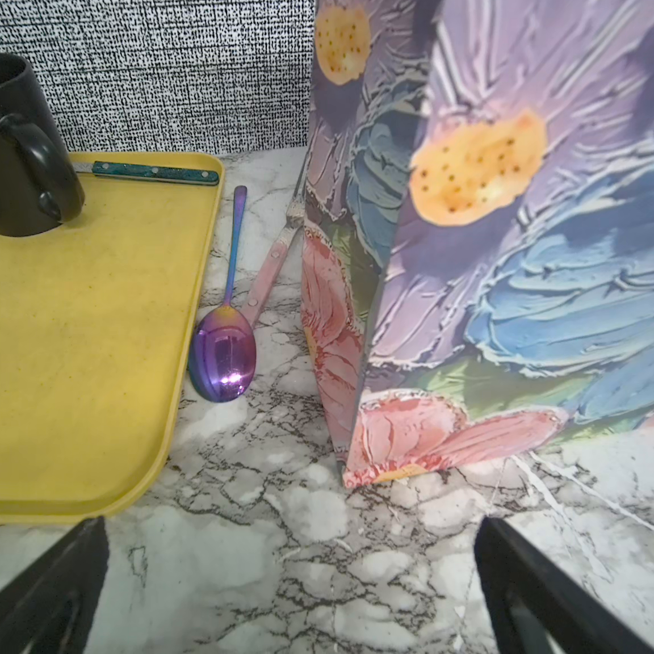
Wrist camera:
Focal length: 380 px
To make the centring error on the flowered paper bag at x=562, y=187 worse, should the camera be rotated left or right?
left
To move the flowered paper bag at x=562, y=187 away from the middle of the image, do I slide it right or left?
right
